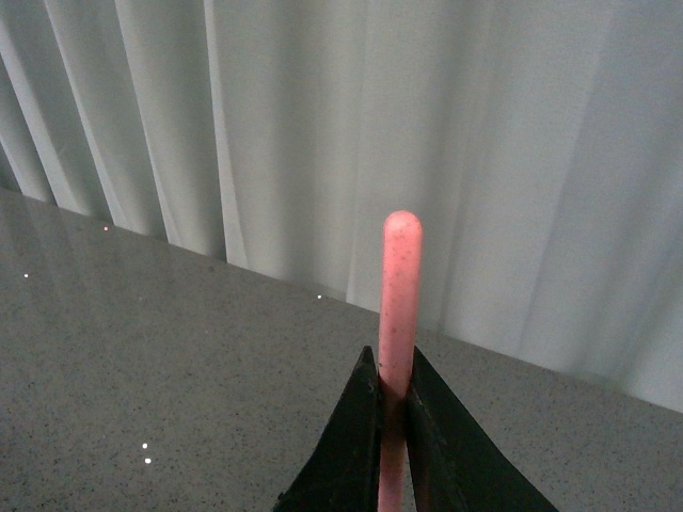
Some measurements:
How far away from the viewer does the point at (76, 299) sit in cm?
59.3 cm.

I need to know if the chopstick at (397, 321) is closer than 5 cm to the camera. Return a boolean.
False

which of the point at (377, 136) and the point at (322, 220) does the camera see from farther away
The point at (322, 220).

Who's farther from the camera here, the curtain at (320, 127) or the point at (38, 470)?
The curtain at (320, 127).

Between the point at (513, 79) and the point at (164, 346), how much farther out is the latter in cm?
13.8 cm.

